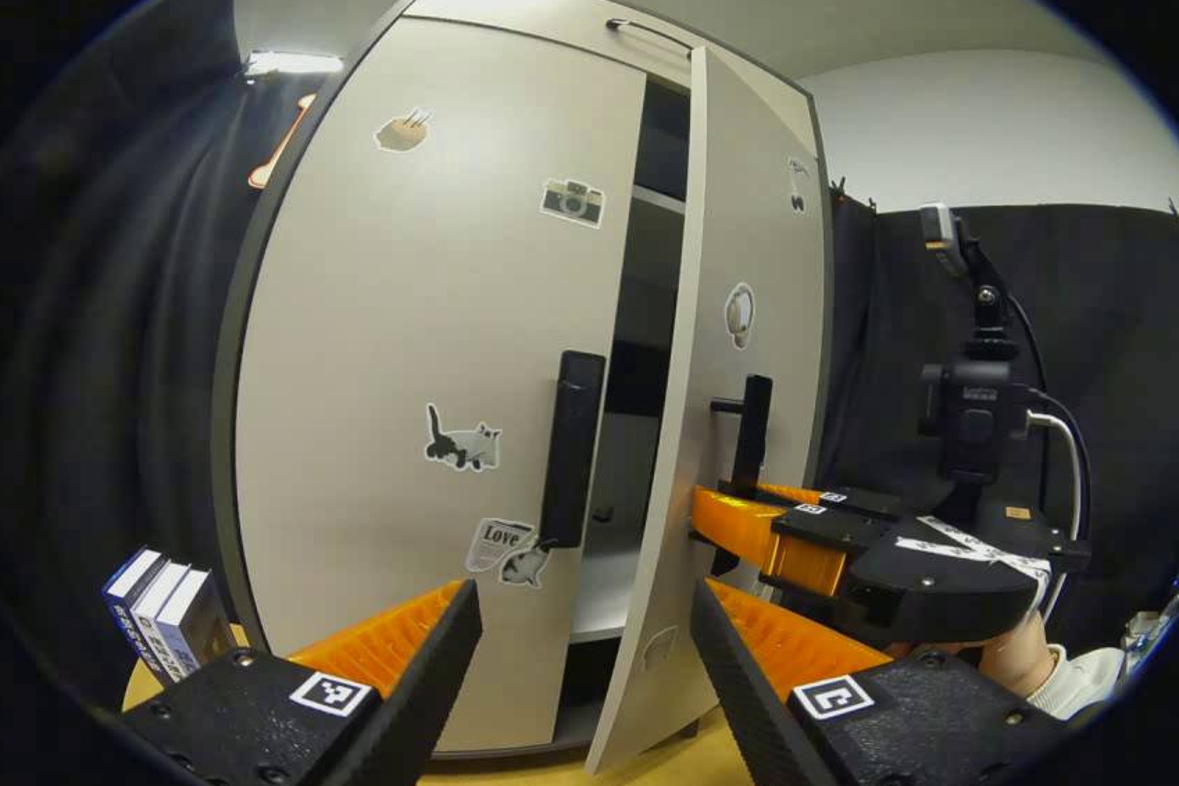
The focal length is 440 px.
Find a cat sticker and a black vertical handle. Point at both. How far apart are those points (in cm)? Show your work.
Cat sticker: at (464, 449), depth ≈ 27.8 cm
Black vertical handle: at (582, 365), depth ≈ 27.3 cm
Offset in the image plane ≈ 9.8 cm
Depth offset = 27.8 - 27.3 = 0.5 cm
Distance = sqrt(offset in the image plane^2 + depth offset^2) = sqrt(9.8^2 + 0.5^2) = 9.8 cm
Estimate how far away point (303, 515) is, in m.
0.231
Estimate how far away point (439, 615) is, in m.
0.118
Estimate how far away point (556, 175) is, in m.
0.296
